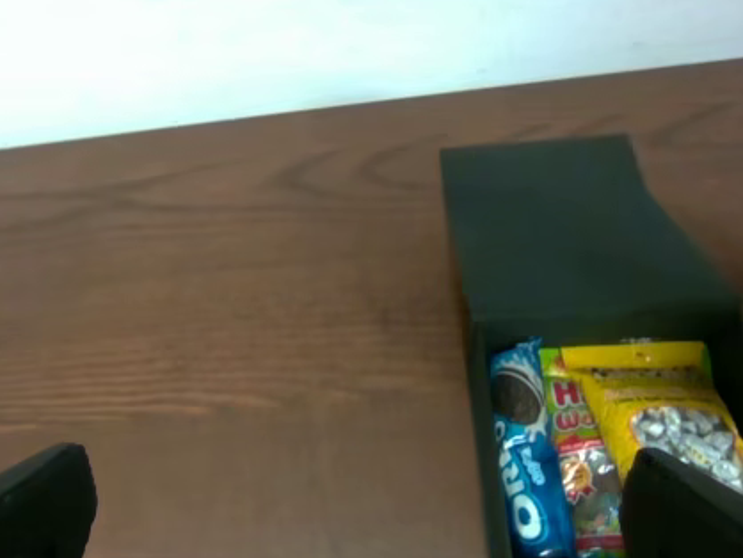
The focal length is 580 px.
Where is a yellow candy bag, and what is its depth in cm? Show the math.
Location: (655, 402)
Edge pixels: (610, 453), (721, 400)
Apparent size = sqrt((721 - 610)^2 + (453 - 400)^2) = 123 px
True size ≈ 9.1 cm
Depth = focal length * true size / apparent size = 580 * 9.1 / 123 = 42.9 cm
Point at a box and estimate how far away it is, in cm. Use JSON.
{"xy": [583, 269], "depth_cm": 47.6}
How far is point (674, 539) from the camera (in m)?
0.080
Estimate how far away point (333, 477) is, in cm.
47.2
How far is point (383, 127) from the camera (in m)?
0.657
